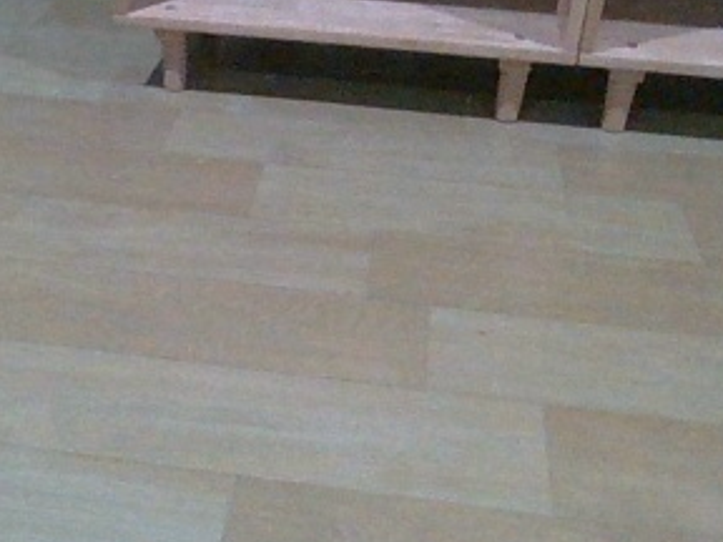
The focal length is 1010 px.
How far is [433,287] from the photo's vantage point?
101.6 cm

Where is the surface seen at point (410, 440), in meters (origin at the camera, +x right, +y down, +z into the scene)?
(0.039, 0.140, 0.844)

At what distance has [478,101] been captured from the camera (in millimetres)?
1377

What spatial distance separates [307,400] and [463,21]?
2.197 ft

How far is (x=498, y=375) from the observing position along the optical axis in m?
0.918

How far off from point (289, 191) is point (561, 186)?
0.323 metres

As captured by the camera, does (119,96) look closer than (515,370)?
No

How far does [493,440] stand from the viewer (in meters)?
0.852

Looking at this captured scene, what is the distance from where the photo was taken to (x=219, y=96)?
1.348 meters

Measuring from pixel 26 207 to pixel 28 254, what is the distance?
0.330 feet

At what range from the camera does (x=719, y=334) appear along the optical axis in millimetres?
988

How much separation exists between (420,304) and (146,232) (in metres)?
0.304

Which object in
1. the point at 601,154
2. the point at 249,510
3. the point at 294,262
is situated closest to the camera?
the point at 249,510

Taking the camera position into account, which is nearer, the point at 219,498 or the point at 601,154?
the point at 219,498

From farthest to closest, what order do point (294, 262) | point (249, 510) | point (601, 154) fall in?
1. point (601, 154)
2. point (294, 262)
3. point (249, 510)

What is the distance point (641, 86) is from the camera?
144.9 cm

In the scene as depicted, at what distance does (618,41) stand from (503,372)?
596 millimetres

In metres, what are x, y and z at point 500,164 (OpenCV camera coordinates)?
(0.169, -0.131, 1.243)

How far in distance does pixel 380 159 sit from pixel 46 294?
45.9 centimetres

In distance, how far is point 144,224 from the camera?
1076mm

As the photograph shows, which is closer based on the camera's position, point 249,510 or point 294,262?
point 249,510

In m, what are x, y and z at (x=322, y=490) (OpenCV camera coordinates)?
(-0.032, 0.172, 0.794)

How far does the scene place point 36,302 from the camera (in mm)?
949
